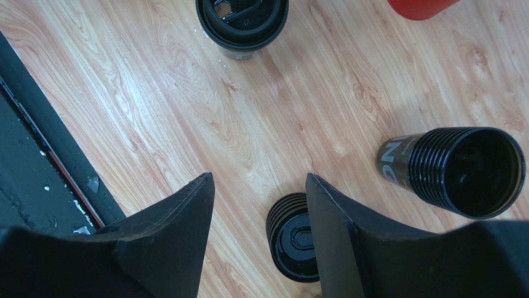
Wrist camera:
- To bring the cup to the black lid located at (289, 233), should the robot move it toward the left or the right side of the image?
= left
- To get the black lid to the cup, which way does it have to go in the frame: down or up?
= up
